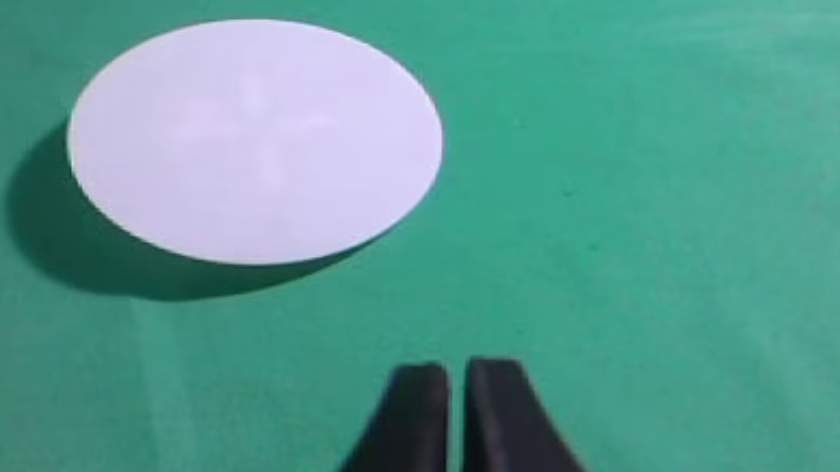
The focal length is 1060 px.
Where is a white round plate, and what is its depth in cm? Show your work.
Pixel: (237, 139)
Edge pixels: (68, 142), (442, 142)
Apparent size = 442 - 68 = 374 px
True size ~ 11.9 cm
Depth = focal length * true size / apparent size = 1060 * 11.9 / 374 = 33.7 cm
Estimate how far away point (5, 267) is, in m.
0.317
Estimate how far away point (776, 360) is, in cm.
28.1
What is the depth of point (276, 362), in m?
0.286
